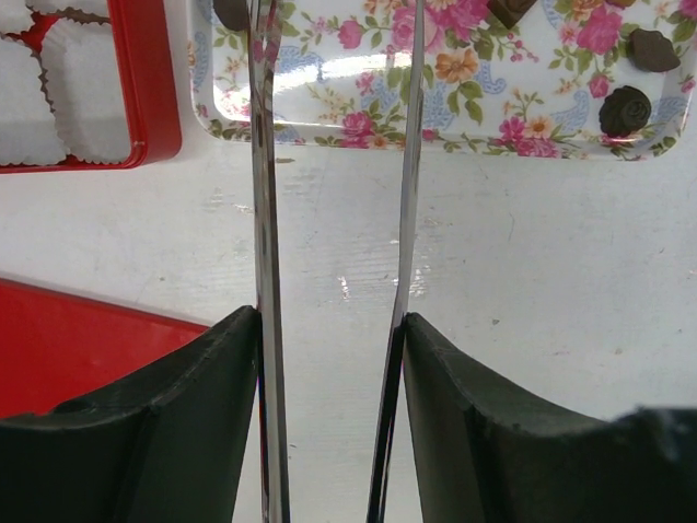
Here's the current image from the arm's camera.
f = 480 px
### L/R offset to the red box at column 159, row 86 from the tips?
1: right: 11cm 2: left: 11cm
2

### From the camera, how far is the red box at column 159, row 86?
1: 27cm 2: 19cm
1

